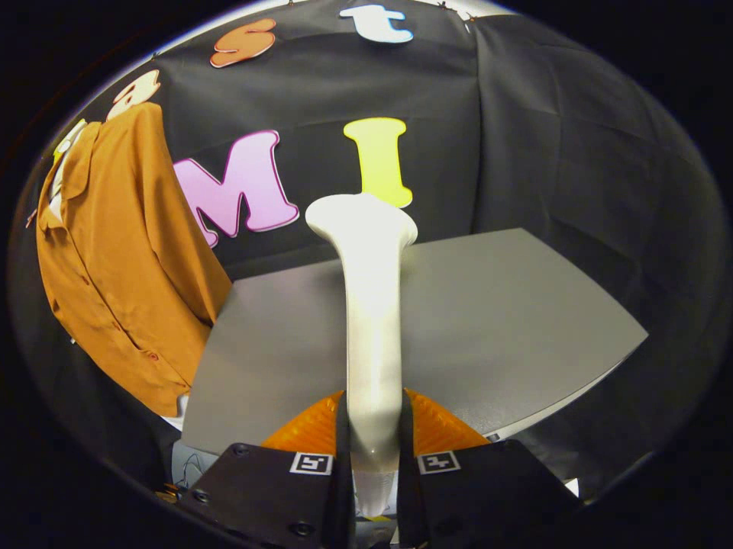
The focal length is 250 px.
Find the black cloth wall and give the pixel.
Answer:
(569, 153)

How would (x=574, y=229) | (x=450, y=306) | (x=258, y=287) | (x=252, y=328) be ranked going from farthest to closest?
(x=574, y=229), (x=258, y=287), (x=252, y=328), (x=450, y=306)

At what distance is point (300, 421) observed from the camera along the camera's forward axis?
95 mm

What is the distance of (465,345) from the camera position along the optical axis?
8.38 inches

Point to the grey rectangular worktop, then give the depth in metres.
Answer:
(509,319), 0.226 metres

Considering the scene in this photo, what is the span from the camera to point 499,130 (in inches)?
21.34

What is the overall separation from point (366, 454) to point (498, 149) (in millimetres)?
830

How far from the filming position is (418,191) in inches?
27.13

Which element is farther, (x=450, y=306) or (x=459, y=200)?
(x=459, y=200)

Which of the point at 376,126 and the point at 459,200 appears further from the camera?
the point at 459,200

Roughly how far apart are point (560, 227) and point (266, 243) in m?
0.842

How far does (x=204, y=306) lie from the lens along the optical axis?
30.1 centimetres

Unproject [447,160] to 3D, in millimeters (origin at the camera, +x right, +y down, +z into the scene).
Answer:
(236, -392, 642)

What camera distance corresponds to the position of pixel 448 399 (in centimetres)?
17.1

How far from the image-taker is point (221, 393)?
0.656 feet

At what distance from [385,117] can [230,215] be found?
1.675ft

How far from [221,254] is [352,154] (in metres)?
0.496

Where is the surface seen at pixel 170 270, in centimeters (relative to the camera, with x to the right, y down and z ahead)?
(-23.7, -0.9, 23.3)

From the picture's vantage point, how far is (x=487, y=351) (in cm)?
20.1
